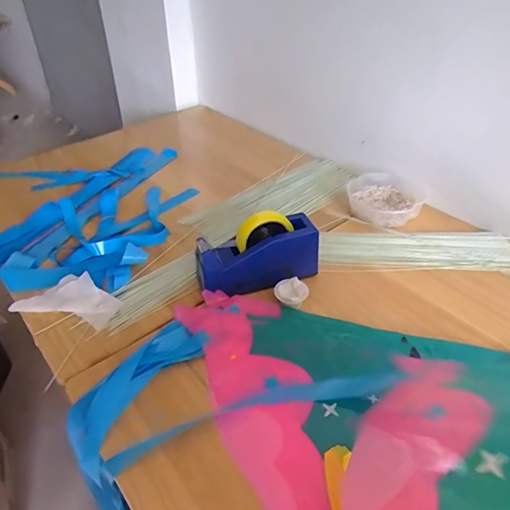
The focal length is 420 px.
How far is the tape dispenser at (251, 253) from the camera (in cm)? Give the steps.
Edge pixels: (196, 267), (319, 235)
Actual span ≈ 21.1 cm
Span in pixels = √((319 − 196)² + (267 − 235)²) = 127 px
Distance = focal length × actual span ÷ span in pixels = 420 × 21.1 ÷ 127 = 69.8 cm
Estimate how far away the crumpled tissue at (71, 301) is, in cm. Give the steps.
Edge pixels: (12, 303), (107, 323)
Actual span ≈ 16.2 cm
Span in pixels = √((107 − 12)² + (323 − 303)²) = 97 px
Distance = focal length × actual span ÷ span in pixels = 420 × 16.2 ÷ 97 = 70.1 cm
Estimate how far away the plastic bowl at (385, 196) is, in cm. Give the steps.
Edge pixels: (348, 200), (423, 200)
Actual span ≈ 16.1 cm
Span in pixels = 423 − 348 = 75 px
Distance = focal length × actual span ÷ span in pixels = 420 × 16.1 ÷ 75 = 90.2 cm
